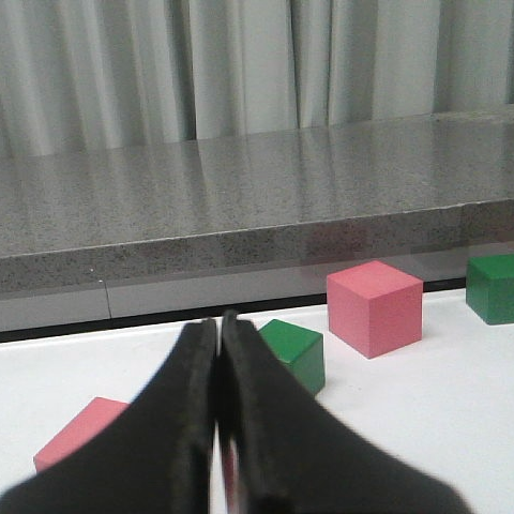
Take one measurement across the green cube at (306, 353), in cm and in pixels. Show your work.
Real span ≈ 5.9 cm
Opposite edges: (275, 319), (325, 374)
Span in the image = √((325 - 275)² + (374 - 319)²) = 74 px
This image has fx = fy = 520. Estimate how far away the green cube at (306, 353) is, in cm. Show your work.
Distance from the camera = focal length × real span / span in the image = 520 × 5.9 / 74 = 41.5 cm
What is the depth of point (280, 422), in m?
0.076
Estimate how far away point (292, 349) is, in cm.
40.4
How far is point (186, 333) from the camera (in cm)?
11.5
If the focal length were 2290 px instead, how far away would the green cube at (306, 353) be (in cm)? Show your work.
Distance from the camera = focal length × real span / span in the image = 2290 × 5.9 / 74 = 182.6 cm
